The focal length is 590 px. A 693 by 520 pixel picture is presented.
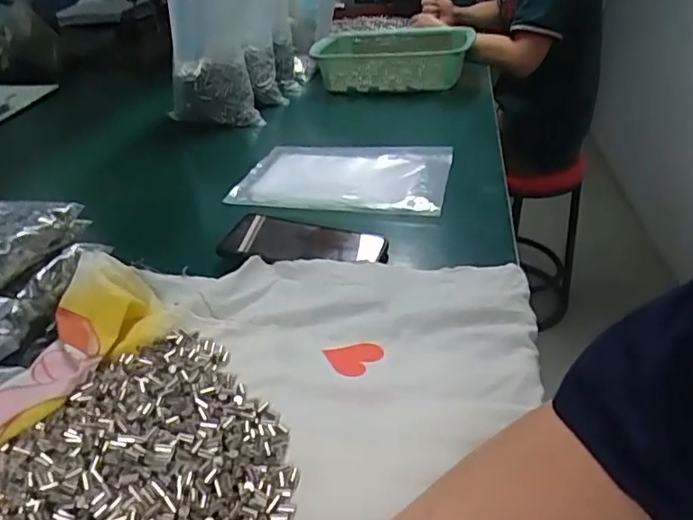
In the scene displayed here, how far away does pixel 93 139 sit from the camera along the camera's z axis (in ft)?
4.560

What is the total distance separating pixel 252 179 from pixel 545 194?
0.947 metres

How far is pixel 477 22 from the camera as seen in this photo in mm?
1372

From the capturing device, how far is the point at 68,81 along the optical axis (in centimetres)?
129.9

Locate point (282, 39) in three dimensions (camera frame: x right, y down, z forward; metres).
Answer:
(-0.128, -0.438, 1.172)

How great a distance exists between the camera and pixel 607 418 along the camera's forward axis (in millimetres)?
288

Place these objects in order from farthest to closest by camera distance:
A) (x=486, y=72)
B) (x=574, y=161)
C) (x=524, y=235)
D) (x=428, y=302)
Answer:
(x=524, y=235)
(x=574, y=161)
(x=486, y=72)
(x=428, y=302)

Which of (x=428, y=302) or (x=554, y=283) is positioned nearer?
(x=428, y=302)

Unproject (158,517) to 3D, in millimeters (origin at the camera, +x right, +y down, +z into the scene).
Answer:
(-107, 146, 331)

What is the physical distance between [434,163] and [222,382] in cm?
47.6

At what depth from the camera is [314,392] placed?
1.424 feet

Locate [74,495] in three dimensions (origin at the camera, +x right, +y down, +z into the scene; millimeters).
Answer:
(-152, 131, 326)

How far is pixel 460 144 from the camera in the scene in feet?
3.816

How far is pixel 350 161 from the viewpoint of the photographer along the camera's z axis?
796 millimetres

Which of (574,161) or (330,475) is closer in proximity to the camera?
(330,475)

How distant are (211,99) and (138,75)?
0.327m

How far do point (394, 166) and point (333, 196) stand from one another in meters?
0.106

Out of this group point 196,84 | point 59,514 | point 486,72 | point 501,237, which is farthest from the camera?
point 486,72

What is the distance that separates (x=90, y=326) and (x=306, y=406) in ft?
0.624

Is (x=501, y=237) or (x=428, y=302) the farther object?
(x=501, y=237)

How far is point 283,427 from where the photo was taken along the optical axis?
403 millimetres

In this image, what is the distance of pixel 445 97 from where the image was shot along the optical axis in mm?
1109

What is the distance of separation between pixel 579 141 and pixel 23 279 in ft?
4.213
